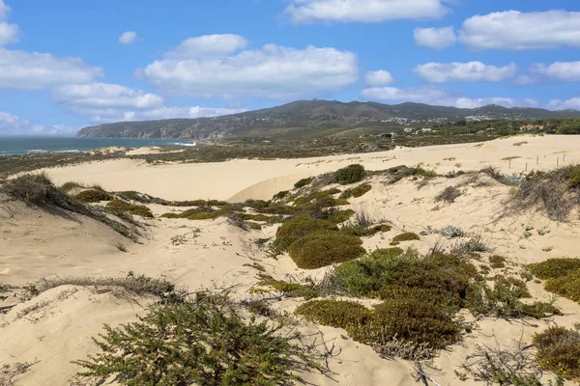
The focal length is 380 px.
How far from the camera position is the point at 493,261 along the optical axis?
7.83 meters

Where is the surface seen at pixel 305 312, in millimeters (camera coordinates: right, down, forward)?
(230, 1724, 5484)

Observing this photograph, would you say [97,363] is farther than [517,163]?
No

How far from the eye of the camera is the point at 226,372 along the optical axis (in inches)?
133

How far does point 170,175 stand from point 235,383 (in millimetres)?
35292

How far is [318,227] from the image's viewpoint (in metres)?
12.5

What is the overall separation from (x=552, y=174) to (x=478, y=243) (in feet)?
17.2

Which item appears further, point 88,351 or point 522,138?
point 522,138

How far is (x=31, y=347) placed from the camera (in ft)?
13.1

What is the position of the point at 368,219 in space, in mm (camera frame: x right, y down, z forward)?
(2693, 909, 12984)

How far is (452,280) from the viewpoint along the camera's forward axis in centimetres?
627

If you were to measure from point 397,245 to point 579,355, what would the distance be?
18.1ft

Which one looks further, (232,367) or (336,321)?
(336,321)

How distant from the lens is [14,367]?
3723 millimetres

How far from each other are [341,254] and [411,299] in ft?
12.9

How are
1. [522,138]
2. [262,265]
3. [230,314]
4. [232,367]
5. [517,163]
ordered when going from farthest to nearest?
[522,138], [517,163], [262,265], [230,314], [232,367]

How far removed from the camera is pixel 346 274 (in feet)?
23.3

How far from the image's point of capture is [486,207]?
41.1 ft

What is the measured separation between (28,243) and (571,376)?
10.3 meters

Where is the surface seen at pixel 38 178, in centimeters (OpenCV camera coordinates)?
(-774, -46, 1167)

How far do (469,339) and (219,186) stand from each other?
27.3 m

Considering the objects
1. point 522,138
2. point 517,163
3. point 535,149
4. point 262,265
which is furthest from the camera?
point 522,138

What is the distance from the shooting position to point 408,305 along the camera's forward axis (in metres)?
5.28
